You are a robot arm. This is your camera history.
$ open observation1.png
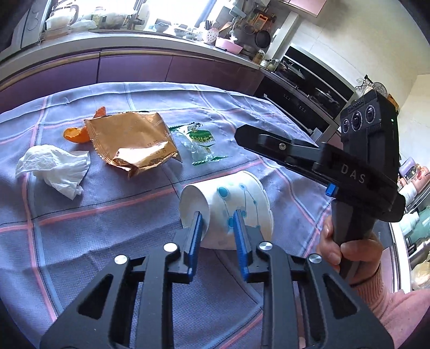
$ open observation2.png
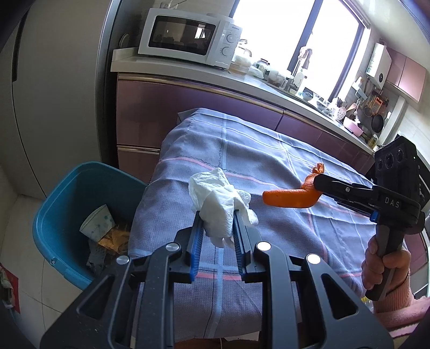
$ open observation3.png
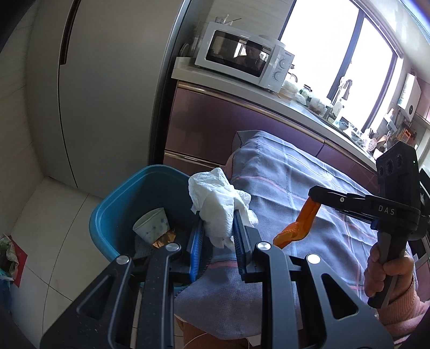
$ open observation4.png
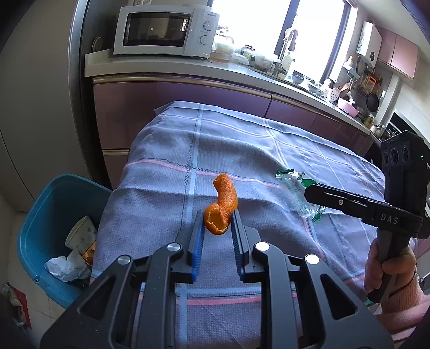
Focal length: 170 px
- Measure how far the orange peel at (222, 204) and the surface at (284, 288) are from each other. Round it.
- 8 centimetres
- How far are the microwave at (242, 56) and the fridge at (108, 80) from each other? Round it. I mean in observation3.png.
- 60 centimetres
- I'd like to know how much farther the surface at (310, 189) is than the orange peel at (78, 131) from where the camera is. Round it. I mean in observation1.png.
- 16 centimetres
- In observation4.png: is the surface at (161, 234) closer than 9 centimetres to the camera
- Nope
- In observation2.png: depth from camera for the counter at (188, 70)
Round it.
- 50 centimetres
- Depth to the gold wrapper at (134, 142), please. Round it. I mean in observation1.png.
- 15 centimetres
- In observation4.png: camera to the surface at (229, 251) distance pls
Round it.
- 15 centimetres
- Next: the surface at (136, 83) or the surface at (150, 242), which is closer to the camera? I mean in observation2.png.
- The surface at (150, 242)
